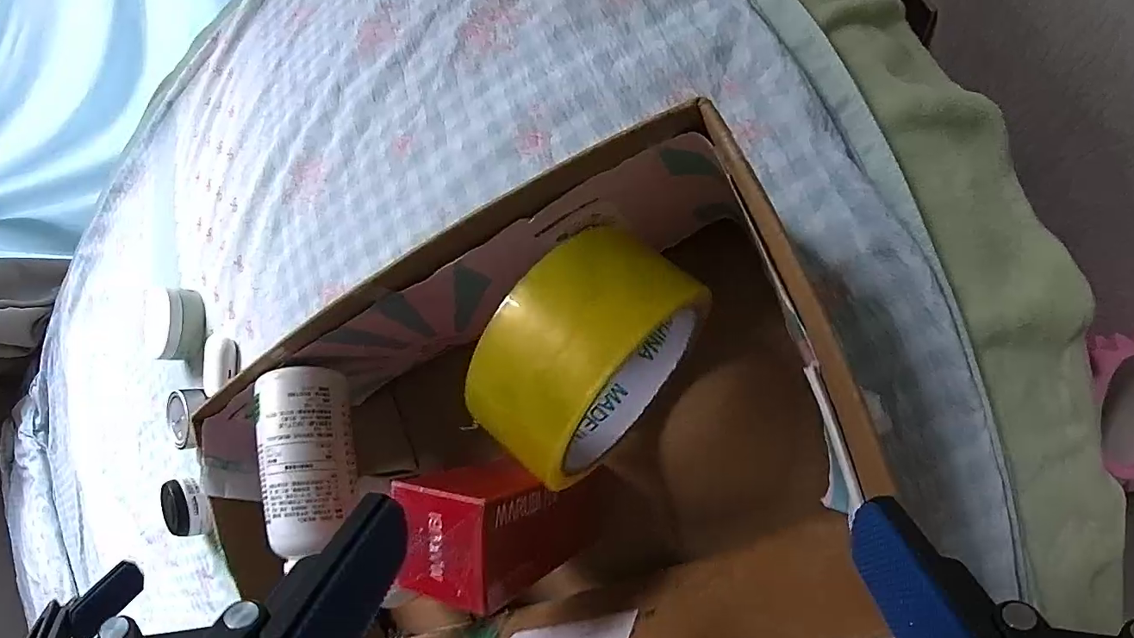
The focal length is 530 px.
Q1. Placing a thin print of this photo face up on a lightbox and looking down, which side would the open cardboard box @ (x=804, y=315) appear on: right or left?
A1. right

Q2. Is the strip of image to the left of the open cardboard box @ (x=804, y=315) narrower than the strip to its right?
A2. no

